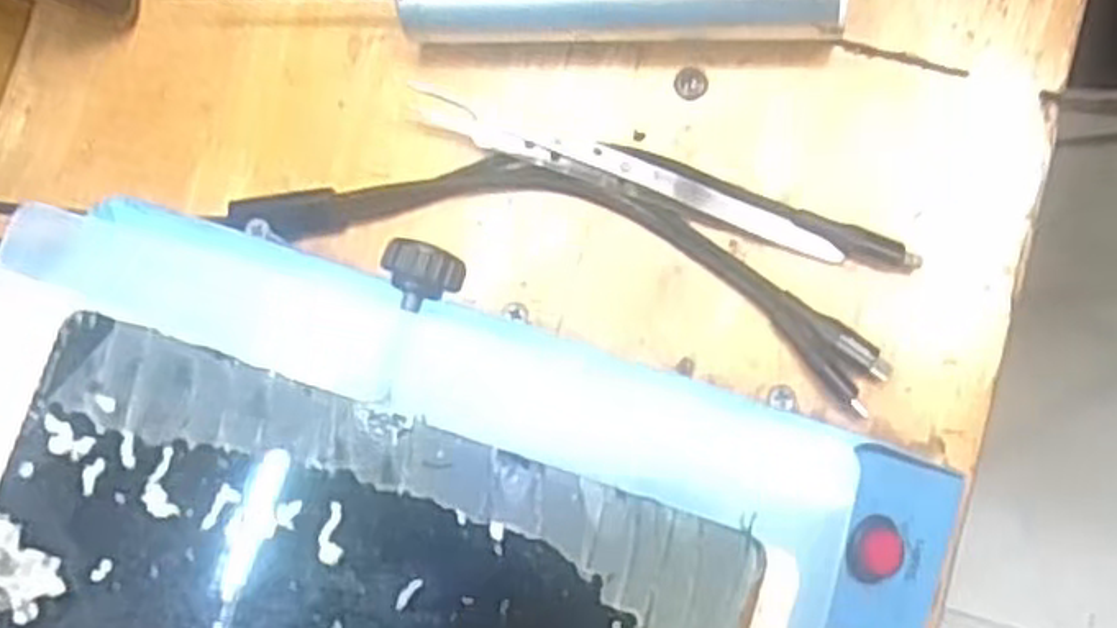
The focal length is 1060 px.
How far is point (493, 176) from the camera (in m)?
0.333
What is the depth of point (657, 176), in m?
0.340
